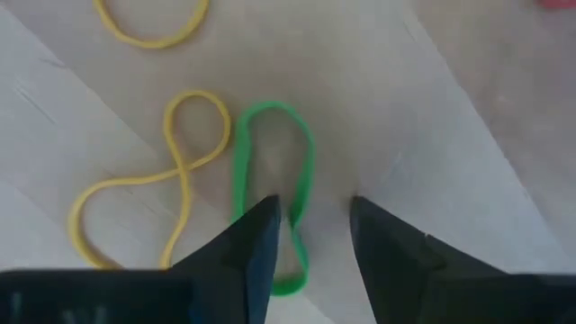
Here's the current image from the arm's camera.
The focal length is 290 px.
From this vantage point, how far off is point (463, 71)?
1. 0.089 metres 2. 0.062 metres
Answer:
1.
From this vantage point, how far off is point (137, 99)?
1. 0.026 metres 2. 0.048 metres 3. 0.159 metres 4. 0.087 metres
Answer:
4.
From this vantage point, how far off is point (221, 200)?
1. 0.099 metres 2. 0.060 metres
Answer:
1.
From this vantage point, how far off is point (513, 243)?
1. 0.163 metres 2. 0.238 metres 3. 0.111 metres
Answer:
3.
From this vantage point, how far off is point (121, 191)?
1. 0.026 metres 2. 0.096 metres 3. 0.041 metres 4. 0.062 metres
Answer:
2.
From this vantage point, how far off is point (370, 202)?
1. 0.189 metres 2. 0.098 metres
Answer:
2.
